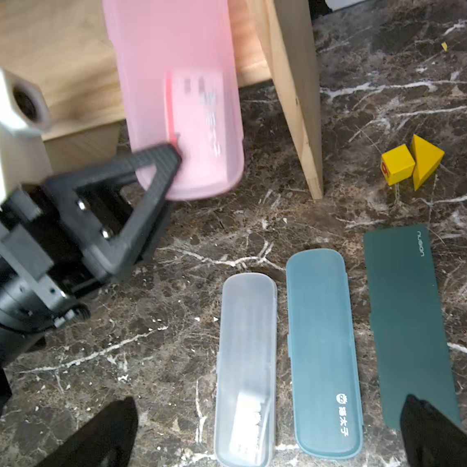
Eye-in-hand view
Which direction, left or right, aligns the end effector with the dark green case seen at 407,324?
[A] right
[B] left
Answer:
[A]
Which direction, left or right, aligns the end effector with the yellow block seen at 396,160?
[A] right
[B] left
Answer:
[A]
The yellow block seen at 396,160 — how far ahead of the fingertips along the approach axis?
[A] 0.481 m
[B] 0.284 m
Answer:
[B]
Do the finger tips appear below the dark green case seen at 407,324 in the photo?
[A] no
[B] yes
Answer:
[B]
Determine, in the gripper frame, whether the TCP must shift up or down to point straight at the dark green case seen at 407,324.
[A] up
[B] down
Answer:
[B]
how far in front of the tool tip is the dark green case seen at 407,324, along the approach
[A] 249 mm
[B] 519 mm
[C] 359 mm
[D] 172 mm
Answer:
[D]
